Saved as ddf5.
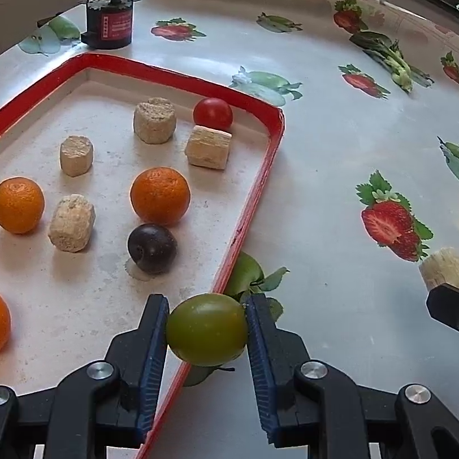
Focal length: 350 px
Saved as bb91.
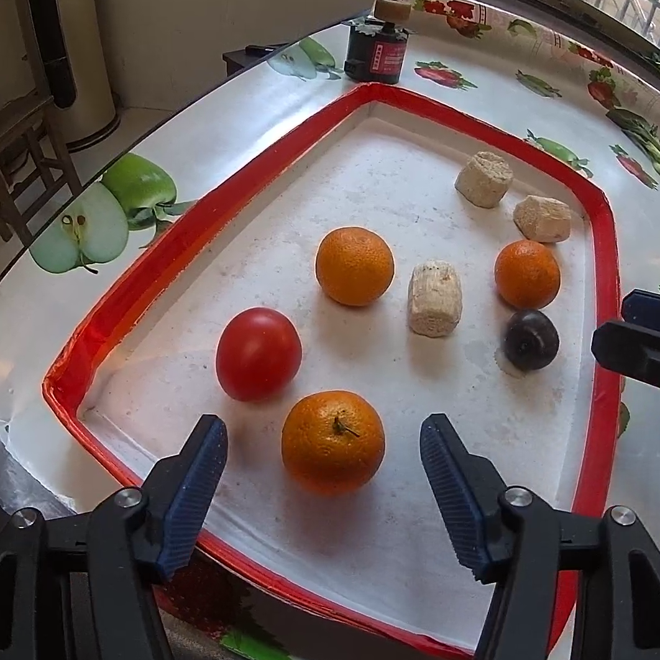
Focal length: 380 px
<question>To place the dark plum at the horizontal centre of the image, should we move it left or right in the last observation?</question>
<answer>Left</answer>
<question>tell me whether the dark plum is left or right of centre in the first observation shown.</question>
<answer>Left</answer>
